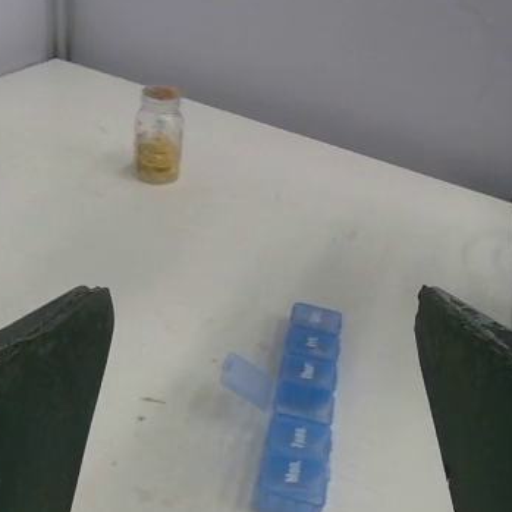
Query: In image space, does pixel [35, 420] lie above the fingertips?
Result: No
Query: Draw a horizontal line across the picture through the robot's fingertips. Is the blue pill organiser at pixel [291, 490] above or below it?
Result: Below
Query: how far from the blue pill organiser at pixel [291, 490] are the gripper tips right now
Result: About 21.1 centimeters
